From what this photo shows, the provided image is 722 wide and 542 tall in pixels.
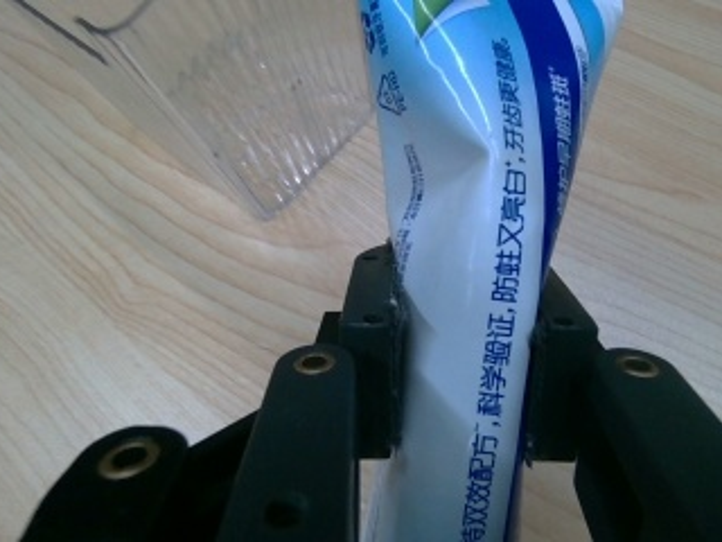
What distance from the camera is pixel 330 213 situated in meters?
0.215

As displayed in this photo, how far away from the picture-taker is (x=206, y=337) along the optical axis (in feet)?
0.666

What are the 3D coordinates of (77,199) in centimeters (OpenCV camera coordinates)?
(-13.2, -3.3, 24.2)

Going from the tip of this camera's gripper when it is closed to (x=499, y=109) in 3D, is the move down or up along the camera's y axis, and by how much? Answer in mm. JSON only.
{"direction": "up", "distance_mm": 29}

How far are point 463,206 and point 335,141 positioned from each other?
0.525 feet

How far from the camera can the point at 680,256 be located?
0.180 metres

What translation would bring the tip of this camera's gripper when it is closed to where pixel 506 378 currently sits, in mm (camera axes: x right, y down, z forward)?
(2, 10, -39)

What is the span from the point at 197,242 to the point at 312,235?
5.1 cm

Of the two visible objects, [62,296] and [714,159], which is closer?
[714,159]

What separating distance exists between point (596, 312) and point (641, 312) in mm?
17

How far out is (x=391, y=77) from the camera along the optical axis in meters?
0.074

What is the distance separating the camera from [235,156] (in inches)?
7.02

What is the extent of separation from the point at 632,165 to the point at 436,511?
7.06 inches

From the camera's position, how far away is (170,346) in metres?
0.204

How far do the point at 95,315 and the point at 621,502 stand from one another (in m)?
0.213

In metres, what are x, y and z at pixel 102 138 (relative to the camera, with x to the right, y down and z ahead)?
(-0.127, -0.065, 0.255)

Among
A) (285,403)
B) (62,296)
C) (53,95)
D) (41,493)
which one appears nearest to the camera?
(285,403)

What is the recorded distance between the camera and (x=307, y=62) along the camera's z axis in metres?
0.177

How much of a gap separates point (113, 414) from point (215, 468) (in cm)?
15.4

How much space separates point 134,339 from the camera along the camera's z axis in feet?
0.684

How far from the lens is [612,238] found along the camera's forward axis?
0.615 ft

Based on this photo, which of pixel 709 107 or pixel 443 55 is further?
pixel 709 107

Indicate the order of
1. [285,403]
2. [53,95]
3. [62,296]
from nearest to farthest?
[285,403]
[62,296]
[53,95]

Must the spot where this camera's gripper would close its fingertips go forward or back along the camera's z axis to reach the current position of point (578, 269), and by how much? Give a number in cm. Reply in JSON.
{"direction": "forward", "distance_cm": 7.4}

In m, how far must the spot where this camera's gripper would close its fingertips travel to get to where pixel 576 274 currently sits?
0.098

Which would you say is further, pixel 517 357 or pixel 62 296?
pixel 62 296

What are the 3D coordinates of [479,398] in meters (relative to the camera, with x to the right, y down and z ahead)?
(0.018, 0.019, 0.073)
